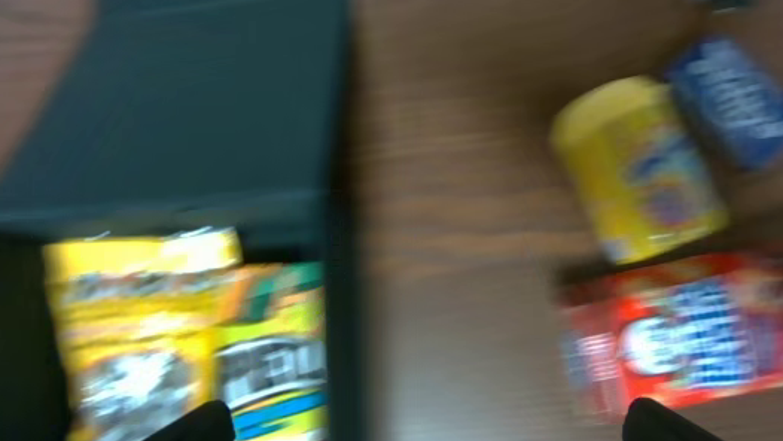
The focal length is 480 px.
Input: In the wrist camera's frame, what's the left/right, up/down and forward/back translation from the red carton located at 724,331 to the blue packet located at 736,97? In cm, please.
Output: right 2.5, up 13.0, forward 2.8
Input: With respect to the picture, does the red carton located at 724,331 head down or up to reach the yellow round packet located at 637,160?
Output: up
